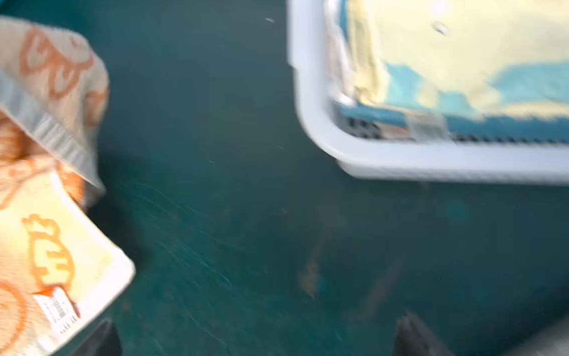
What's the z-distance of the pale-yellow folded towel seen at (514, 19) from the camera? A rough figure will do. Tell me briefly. Roughly 0.27 meters from the viewpoint.
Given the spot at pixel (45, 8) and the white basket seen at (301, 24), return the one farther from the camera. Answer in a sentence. I think the spot at pixel (45, 8).
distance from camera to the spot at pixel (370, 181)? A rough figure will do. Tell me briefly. Estimated at 0.28 meters.
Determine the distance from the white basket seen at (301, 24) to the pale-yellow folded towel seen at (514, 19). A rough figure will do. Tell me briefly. Close to 0.18 meters.
